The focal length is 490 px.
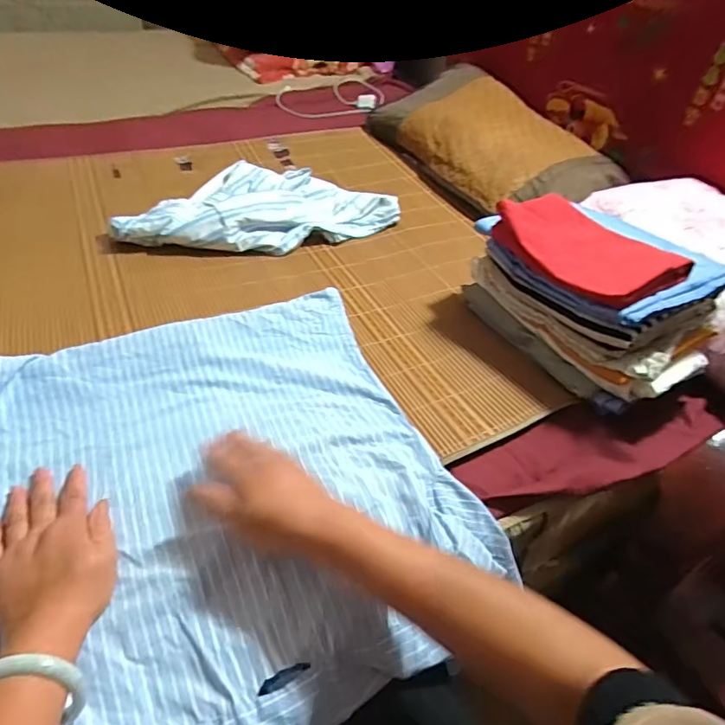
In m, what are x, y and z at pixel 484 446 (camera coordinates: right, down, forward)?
(0.143, 0.099, 0.578)

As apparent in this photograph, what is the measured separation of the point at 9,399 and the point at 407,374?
0.47 metres

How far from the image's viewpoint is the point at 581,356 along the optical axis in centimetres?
62.9

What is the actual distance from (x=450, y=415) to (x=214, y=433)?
0.28 m

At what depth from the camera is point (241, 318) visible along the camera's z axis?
668mm

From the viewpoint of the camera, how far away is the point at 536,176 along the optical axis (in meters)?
0.98

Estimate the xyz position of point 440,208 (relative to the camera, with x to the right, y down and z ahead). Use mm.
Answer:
(165, -324, 1037)

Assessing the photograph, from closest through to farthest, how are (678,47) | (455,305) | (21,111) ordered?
(455,305) < (678,47) < (21,111)

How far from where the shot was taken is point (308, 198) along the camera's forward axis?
0.92m

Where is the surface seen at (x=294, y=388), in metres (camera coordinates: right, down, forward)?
(-0.085, 0.033, 0.615)

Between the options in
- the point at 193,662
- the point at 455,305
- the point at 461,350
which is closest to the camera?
the point at 193,662

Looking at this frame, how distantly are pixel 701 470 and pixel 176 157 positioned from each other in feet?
3.51

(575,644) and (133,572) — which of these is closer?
(575,644)

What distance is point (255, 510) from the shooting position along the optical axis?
410mm

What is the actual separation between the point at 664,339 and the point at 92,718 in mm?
699

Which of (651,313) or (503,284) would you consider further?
(503,284)

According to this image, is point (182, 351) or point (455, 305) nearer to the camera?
point (182, 351)

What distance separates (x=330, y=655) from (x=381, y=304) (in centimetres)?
50.7

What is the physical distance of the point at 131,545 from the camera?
17.86 inches

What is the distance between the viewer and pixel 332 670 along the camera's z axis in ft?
1.29

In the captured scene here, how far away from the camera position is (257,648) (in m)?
0.40

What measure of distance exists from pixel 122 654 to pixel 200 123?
127.4 cm

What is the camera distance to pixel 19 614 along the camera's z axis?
376 millimetres
